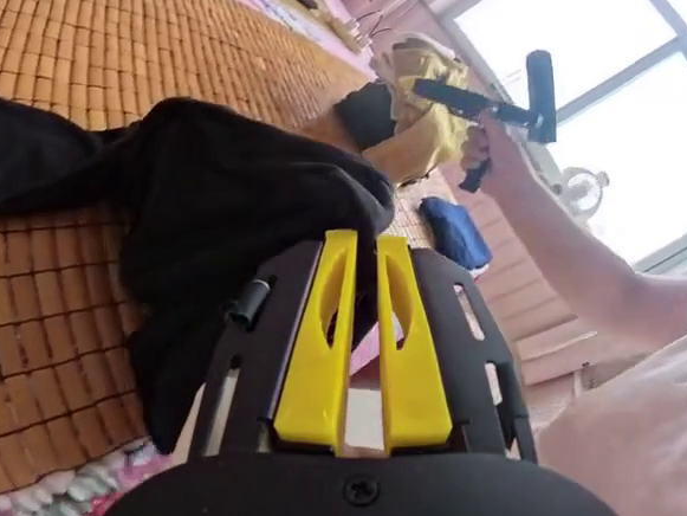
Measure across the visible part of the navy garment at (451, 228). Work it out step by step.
True size: about 23.4 cm
Edge pixels: (432, 196), (474, 268)
Size in the image = sqrt((474 - 432)^2 + (268 - 196)^2) = 83 px
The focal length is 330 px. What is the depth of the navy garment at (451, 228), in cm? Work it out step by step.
Depth = focal length * true size / size in the image = 330 * 23.4 / 83 = 93.0 cm
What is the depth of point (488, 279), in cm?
179.0
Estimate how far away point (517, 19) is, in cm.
174.5
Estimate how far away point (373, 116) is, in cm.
76.7
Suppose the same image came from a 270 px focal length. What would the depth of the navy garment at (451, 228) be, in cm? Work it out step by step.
Depth = focal length * true size / size in the image = 270 * 23.4 / 83 = 76.1 cm
